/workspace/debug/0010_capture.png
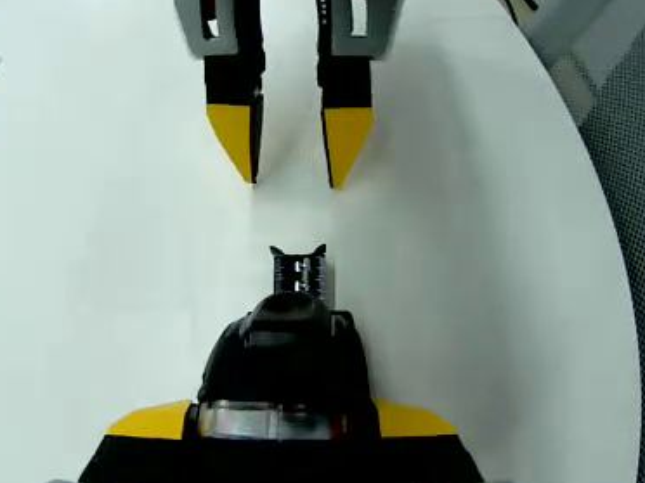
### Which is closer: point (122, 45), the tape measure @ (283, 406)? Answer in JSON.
{"result": "tape measure @ (283, 406)"}

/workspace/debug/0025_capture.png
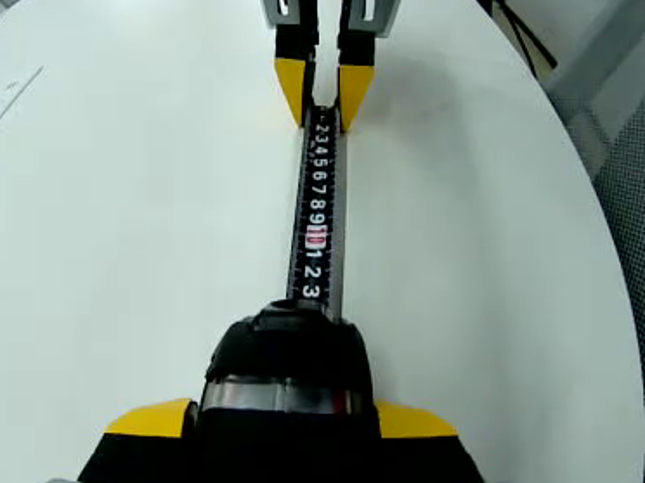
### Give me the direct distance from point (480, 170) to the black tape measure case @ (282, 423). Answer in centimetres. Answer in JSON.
{"result_cm": 21.1}

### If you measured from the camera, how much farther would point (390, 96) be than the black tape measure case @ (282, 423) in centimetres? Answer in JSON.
{"result_cm": 19.4}

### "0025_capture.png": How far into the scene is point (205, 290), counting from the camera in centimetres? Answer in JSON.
{"result_cm": 17.7}

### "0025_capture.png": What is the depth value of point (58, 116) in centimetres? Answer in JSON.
{"result_cm": 26.2}

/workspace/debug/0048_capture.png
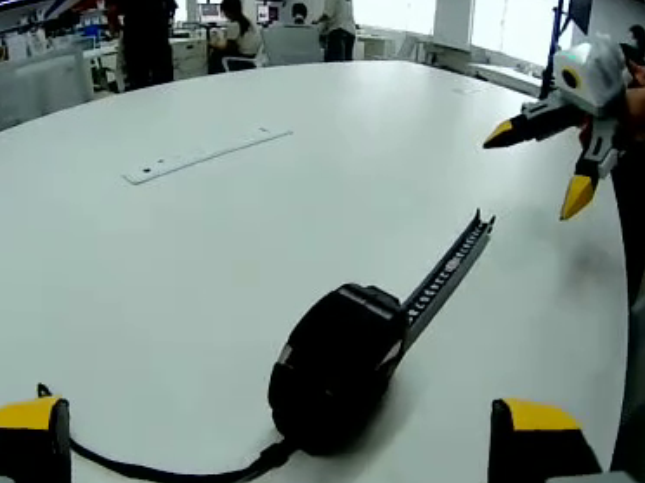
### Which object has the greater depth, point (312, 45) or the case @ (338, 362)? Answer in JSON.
{"result": "point (312, 45)"}

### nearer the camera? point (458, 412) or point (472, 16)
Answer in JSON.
{"result": "point (458, 412)"}

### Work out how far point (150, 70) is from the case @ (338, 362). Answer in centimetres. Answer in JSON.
{"result_cm": 295.9}

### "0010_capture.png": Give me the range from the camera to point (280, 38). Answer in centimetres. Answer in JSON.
{"result_cm": 24.7}

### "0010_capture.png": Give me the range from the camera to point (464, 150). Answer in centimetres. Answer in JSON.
{"result_cm": 20.5}

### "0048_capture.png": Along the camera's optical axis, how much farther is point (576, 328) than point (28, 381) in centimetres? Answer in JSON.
{"result_cm": 10.0}

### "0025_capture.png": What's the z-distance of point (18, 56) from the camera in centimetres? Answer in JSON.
{"result_cm": 36.9}

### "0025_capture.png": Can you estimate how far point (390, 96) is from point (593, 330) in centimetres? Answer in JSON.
{"result_cm": 21.8}

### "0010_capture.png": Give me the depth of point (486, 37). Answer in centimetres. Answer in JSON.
{"result_cm": 25.7}

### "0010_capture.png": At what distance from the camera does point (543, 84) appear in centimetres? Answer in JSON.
{"result_cm": 23.7}

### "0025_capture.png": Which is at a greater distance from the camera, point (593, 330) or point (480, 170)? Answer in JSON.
{"result": "point (480, 170)"}

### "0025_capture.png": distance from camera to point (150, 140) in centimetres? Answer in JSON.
{"result_cm": 23.7}

